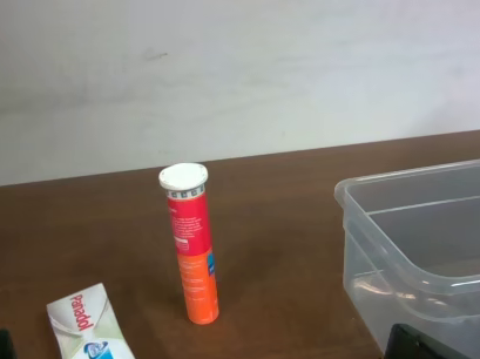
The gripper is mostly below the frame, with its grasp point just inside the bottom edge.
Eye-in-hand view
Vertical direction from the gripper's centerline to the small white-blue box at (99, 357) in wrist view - down
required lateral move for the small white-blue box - left
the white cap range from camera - 10.5 inches
